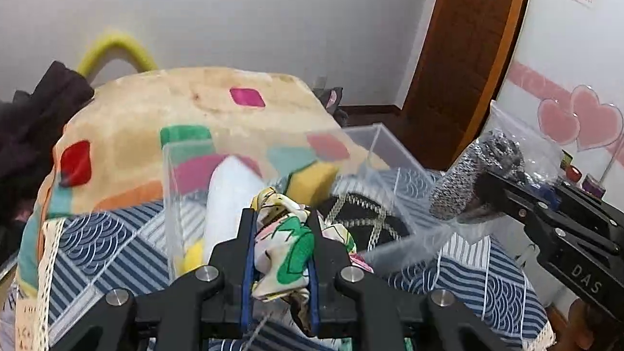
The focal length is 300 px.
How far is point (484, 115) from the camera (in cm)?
113.8
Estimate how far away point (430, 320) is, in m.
0.060
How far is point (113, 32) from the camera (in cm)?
120.7
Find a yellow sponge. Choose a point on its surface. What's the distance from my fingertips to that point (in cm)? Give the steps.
Where the fingertips would meet: pixel (280, 220), depth ≈ 13.1 cm
Yellow sponge: pixel (308, 185), depth ≈ 28.4 cm
Forward = object depth - fingertip depth = 28.4 - 13.1 = 15.3 cm
Right of the fingertips ≈ 2.7 cm
Down from the fingertips ≈ 0.6 cm
Distance = √(forward² + right² + down²) = √(15.3² + 2.7² + 0.6²) = 15.5 cm
